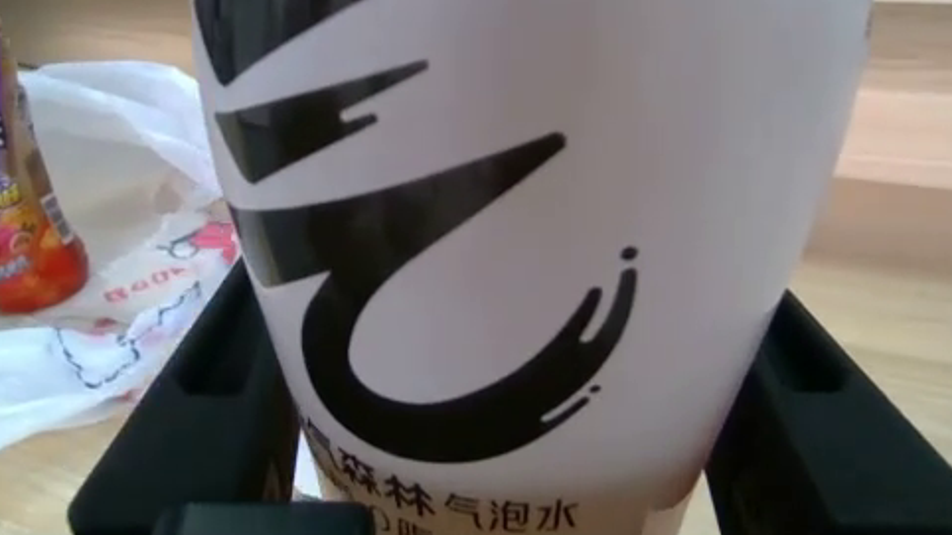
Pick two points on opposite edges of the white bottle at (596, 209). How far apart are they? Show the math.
Real size ≈ 6.0 cm
Opposite edges: (234, 209), (814, 209)
Size in pixels = 814 − 234 = 580 px
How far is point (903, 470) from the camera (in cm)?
6.9
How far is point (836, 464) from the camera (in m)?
0.07
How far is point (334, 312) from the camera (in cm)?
6.7
